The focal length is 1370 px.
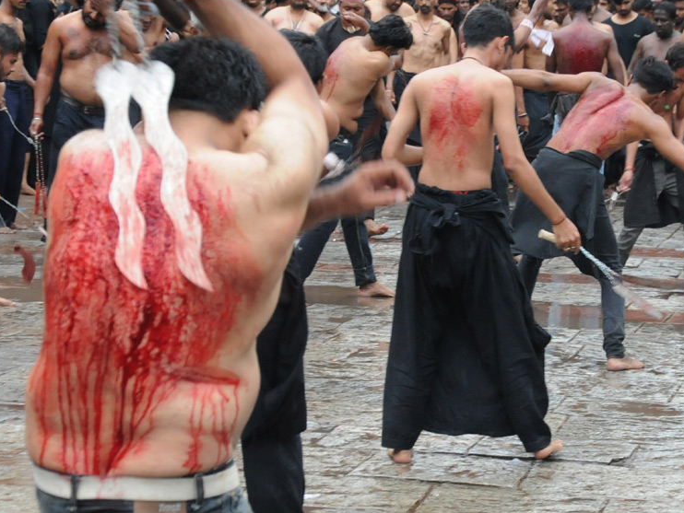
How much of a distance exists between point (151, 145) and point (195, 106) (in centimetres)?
14

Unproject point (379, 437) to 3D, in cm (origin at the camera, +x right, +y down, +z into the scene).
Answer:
(15, 73, 553)

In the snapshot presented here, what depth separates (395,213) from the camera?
12044 millimetres

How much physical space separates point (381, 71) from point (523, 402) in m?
3.54

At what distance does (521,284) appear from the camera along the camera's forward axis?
5.20 m

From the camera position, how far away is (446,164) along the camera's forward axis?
17.4 feet

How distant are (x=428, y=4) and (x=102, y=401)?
9873 mm

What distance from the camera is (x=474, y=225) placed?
519 cm

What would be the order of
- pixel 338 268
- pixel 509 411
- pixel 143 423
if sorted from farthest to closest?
1. pixel 338 268
2. pixel 509 411
3. pixel 143 423

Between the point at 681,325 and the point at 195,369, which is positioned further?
the point at 681,325

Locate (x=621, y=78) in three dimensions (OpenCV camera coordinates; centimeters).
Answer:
(227, -145, 1109)

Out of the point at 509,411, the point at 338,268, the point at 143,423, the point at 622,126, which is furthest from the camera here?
the point at 338,268

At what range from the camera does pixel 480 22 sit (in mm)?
5436

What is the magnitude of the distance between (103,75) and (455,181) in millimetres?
2965

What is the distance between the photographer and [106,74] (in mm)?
2446

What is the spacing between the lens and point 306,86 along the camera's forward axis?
263 cm

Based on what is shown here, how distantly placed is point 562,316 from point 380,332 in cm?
125

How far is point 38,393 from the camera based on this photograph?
8.08ft

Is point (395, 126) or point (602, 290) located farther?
point (602, 290)

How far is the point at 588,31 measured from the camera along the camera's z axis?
36.2ft

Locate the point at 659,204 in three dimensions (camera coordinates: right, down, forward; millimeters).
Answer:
(2020, -328, 8698)

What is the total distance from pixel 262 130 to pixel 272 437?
1.75 meters

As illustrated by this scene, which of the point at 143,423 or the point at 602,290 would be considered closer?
the point at 143,423
